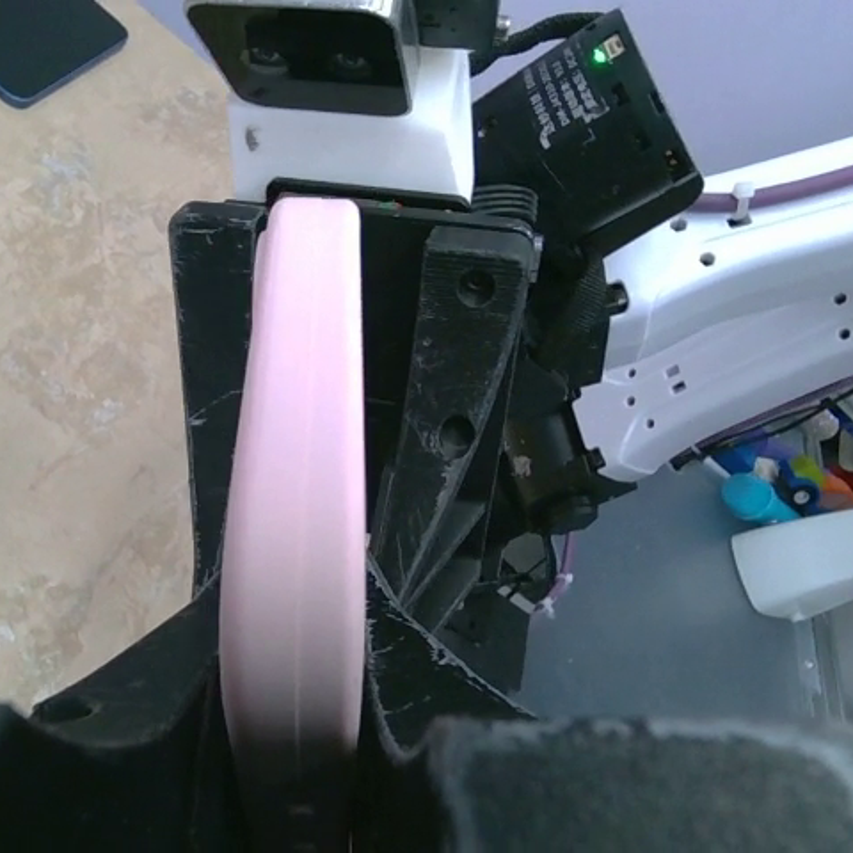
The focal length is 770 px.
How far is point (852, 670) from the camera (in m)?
0.926
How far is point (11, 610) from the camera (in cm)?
38.4
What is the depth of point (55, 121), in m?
0.542
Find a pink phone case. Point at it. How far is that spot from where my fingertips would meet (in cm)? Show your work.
Where the fingertips would meet: at (306, 559), depth ≈ 14.8 cm
Pink phone case: at (295, 505), depth ≈ 8.1 cm
Forward = object depth − fingertip depth = 8.1 − 14.8 = -6.7 cm
Right of the fingertips ≈ 0.3 cm
Down from the fingertips ≈ -1.7 cm
Straight-line distance = √(forward² + right² + down²) = √((-6.7)² + 0.3² + (-1.7)²) = 6.9 cm
